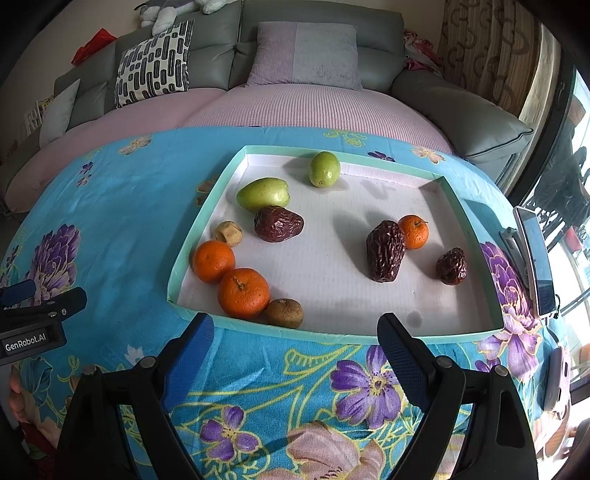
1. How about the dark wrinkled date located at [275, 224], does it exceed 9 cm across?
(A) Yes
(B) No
(B) No
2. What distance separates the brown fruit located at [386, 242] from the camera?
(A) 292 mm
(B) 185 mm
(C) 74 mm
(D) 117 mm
(B) 185 mm
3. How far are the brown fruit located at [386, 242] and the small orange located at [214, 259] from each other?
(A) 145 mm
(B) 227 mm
(A) 145 mm
